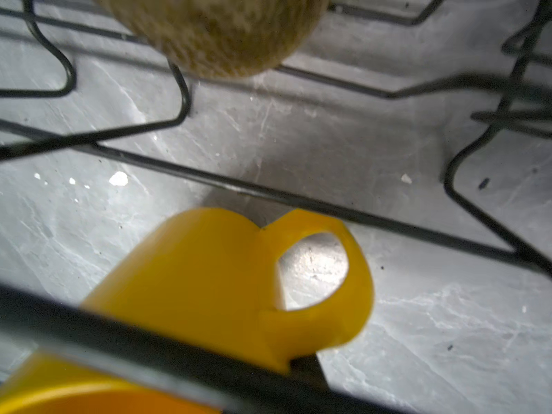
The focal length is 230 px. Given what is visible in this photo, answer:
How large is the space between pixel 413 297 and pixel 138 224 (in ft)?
0.60

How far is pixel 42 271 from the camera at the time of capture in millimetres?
183

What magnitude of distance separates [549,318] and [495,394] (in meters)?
0.06

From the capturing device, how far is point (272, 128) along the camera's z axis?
0.13 metres

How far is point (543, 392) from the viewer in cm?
14.3

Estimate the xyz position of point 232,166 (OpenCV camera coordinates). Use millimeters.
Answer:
(-25, -23, 138)

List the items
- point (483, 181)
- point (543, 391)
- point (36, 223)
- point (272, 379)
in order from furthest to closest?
point (36, 223) > point (543, 391) > point (483, 181) > point (272, 379)

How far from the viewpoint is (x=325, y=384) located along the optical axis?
67 mm

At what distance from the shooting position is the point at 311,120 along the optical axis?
0.410ft

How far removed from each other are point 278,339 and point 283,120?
0.10 m

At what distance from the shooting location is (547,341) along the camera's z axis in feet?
0.44

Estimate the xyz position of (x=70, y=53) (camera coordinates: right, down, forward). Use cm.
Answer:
(-12.0, -8.5, 13.6)

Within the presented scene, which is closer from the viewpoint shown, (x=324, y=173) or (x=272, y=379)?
(x=272, y=379)

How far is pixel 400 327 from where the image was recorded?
0.484ft

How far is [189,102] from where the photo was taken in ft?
0.43

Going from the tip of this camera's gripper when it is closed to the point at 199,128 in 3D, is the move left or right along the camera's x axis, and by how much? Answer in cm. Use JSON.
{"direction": "left", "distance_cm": 4.6}

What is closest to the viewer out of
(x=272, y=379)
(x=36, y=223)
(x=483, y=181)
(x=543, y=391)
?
(x=272, y=379)

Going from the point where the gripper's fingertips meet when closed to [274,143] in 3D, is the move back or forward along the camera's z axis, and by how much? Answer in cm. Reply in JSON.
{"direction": "forward", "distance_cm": 3.5}

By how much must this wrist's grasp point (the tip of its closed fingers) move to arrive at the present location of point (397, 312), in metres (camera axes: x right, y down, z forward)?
(0.075, 0.014, 0.049)

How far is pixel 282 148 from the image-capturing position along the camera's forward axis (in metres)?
0.13

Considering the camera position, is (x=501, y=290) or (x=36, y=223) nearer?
(x=501, y=290)

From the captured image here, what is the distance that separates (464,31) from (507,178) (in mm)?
72

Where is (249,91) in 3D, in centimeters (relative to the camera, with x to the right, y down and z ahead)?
(-1.4, -6.0, 12.6)

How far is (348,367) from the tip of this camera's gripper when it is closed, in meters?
0.10

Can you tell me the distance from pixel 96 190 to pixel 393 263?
0.644 feet

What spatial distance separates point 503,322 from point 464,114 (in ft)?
0.39

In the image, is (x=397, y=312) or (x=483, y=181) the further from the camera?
(x=397, y=312)
